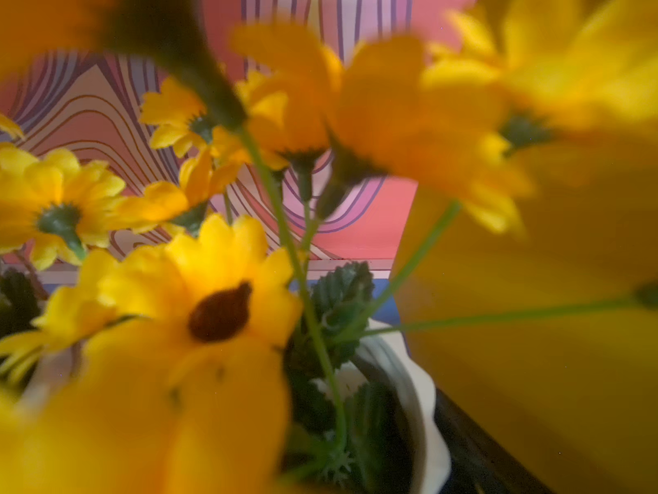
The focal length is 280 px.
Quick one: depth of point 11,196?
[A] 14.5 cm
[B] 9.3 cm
[B]

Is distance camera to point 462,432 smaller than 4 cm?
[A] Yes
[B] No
[B]

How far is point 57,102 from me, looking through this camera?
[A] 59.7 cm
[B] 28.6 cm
[B]

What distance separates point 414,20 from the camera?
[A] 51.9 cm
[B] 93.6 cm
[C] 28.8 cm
[C]

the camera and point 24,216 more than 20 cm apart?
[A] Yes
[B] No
[B]

